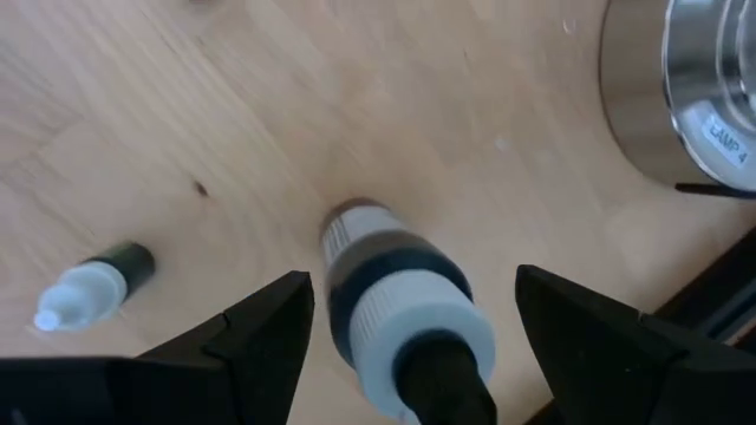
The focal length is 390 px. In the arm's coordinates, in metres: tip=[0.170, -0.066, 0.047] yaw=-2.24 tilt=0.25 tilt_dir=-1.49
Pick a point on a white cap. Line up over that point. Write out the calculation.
White cap: at (396, 313)
Where the gripper would land: (418, 280)
Error right in the picture ≈ -0.014 m
Error up in the picture ≈ 0.004 m
Picture right, in the arm's axes = (cos(yaw), sin(yaw)) = (cos(-2.24), sin(-2.24)) = (-0.620, -0.784)
Picture up, in the arm's axes = (-sin(yaw), cos(yaw)) = (0.784, -0.620)
Move = error right * picture right + error up * picture up = -0.014 * (-0.620, -0.784) + 0.004 * (0.784, -0.620) = (0.012, 0.008) m
New position = tip + move = (0.170, -0.066) + (0.012, 0.008) = (0.182, -0.058) m
Distance to move = sqrt(0.012^2 + 0.008^2) = 0.014 m
Lined up before the move (within 0.02 m)? 0.014 < 0.02, so yes
